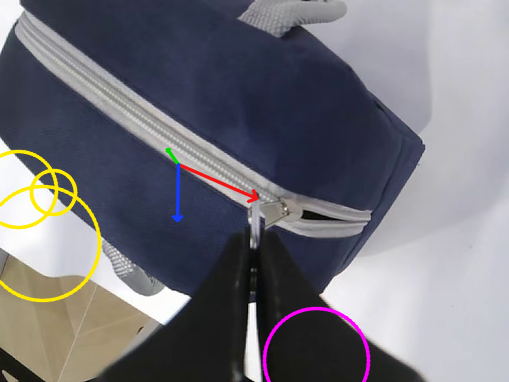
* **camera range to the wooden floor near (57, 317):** 1.41 m.
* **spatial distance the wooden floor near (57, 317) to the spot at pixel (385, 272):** 1.41 m.
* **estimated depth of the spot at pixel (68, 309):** 1.39 m.
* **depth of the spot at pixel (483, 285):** 0.32 m.
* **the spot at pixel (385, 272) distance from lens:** 0.35 m.
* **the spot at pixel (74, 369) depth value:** 1.39 m.
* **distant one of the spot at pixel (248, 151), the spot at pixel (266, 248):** The spot at pixel (248, 151).
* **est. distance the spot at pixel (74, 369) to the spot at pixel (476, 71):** 1.54 m.
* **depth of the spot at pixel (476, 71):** 0.34 m.
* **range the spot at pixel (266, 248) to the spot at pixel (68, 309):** 1.52 m.
